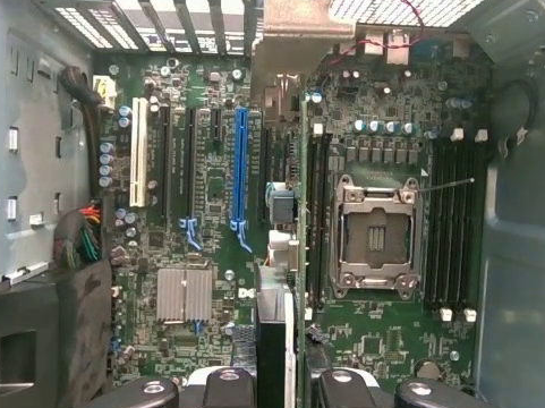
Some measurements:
Q: What is the distance between the camera and the spot at pixel 233,14, in cm? A rough figure will do.
A: 27 cm
Q: Using depth, how far is the spot at pixel 283,340 from the spot at pixel 474,406, in cm? A rough figure will do.
A: 5 cm
Q: In this picture, how far from the camera is the spot at pixel 402,272, in cm? A rough figure will do.
A: 37 cm
